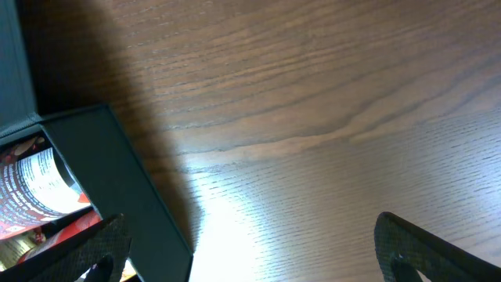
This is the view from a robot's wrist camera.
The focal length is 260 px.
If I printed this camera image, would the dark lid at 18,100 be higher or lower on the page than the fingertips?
In the camera image, the dark lid at 18,100 appears higher than the fingertips.
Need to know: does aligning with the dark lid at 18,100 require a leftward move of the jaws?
Yes
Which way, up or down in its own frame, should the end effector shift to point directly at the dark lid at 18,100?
Move up.
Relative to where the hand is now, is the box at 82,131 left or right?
Left, I think.
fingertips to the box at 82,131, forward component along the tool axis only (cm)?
Still 10 centimeters.
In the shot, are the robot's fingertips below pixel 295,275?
No.
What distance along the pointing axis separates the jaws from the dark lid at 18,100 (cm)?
It's 7 centimeters.
